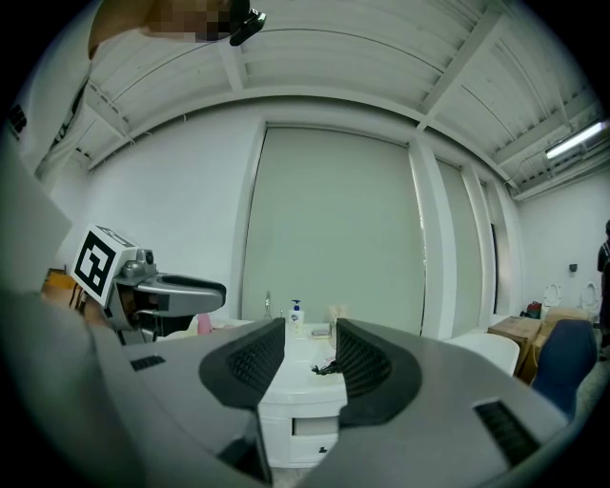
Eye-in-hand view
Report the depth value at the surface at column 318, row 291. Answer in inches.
38.8
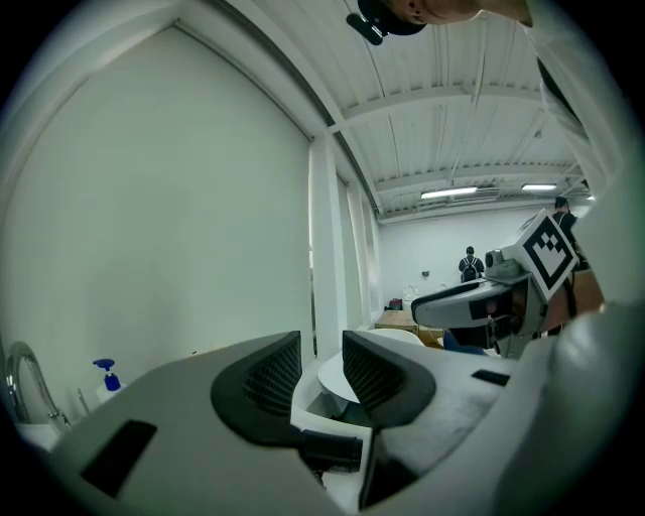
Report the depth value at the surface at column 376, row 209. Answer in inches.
138.4
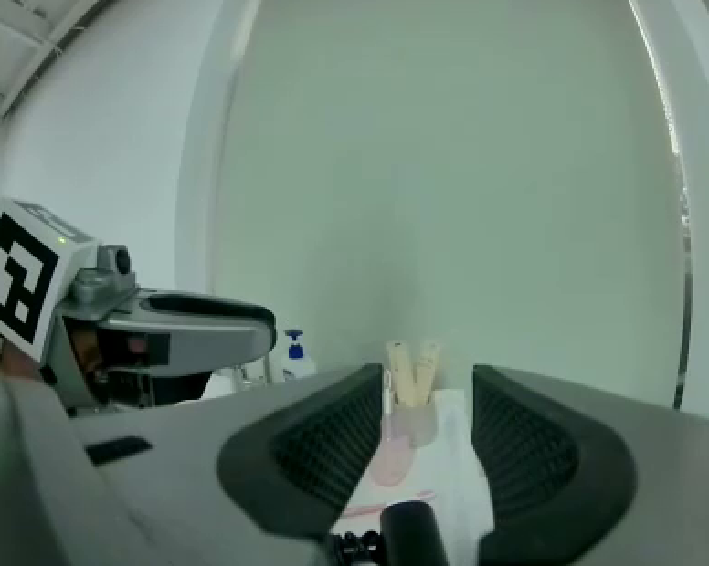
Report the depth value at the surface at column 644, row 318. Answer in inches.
20.6
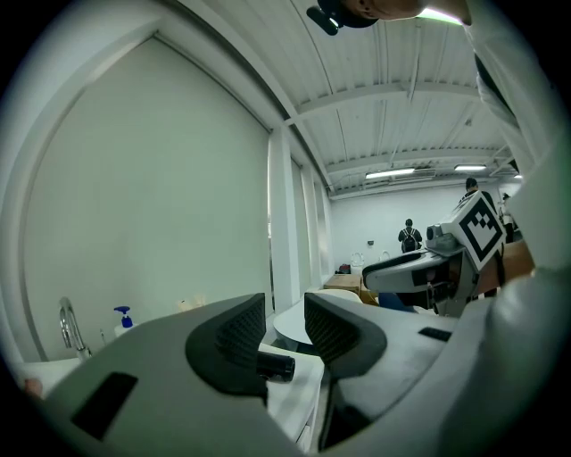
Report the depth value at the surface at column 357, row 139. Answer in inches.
79.1
